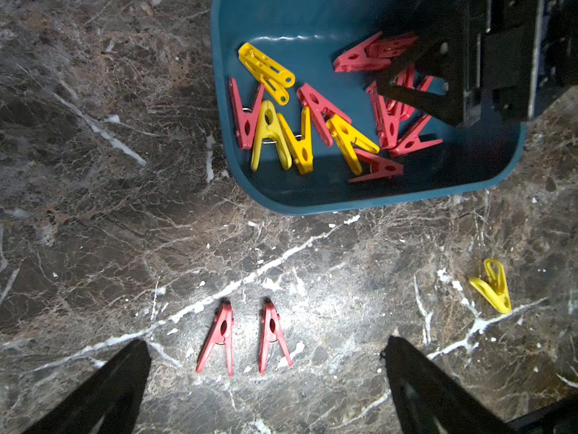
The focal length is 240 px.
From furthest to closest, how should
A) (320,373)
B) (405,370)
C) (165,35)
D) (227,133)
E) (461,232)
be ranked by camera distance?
(461,232), (320,373), (165,35), (227,133), (405,370)

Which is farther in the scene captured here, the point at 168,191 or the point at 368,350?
the point at 368,350

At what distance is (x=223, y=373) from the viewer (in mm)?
216

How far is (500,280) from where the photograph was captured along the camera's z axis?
0.29 metres

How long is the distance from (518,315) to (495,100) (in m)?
0.27

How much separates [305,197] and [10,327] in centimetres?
25.3

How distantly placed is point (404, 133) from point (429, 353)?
21.8cm

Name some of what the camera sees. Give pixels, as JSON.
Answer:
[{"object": "storage box", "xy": [297, 196]}]

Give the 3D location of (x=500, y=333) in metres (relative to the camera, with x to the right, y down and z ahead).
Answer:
(0.237, 0.123, 0.306)

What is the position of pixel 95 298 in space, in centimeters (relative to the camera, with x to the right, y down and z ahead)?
(-15.8, 6.2, 18.4)

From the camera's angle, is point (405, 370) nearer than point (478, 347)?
Yes

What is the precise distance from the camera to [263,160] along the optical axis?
21.6cm

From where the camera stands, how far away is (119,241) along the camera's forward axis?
188 mm

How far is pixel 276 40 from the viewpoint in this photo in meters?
0.22

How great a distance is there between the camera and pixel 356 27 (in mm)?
236

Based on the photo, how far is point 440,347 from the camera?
28.2 centimetres

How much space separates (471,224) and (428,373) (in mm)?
268

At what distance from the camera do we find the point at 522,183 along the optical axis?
31.1cm
